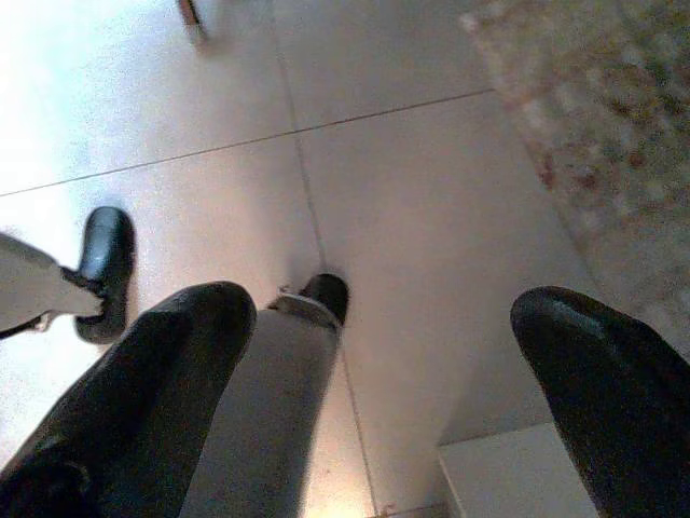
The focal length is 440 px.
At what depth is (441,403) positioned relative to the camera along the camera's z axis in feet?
2.029

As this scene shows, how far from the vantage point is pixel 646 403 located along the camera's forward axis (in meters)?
0.063

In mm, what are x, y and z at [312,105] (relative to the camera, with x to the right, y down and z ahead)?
(-46, -207, 594)

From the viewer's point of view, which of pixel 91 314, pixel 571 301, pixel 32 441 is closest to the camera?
pixel 32 441

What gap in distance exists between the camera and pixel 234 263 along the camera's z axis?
0.609m

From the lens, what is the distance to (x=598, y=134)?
595 mm

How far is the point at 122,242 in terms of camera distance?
0.598 m

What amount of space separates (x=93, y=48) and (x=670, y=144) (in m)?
0.810

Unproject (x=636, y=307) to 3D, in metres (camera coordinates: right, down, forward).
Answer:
(0.415, 0.072, 0.614)

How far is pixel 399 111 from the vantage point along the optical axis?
59.3 cm

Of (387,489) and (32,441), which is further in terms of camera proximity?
(387,489)

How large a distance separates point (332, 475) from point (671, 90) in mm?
716

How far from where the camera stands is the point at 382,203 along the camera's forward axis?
0.600 meters

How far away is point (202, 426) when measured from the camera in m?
0.080

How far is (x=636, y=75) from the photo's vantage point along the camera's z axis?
588mm

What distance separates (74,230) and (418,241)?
48.7cm

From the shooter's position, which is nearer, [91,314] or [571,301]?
[571,301]

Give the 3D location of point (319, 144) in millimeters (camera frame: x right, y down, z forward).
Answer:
(-35, -154, 596)

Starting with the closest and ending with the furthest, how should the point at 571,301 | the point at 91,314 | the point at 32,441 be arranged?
1. the point at 32,441
2. the point at 571,301
3. the point at 91,314

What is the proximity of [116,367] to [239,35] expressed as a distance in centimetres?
62.5

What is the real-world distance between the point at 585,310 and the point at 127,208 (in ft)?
2.101

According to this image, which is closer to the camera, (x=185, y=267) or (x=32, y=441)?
(x=32, y=441)

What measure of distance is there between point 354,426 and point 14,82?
683 mm
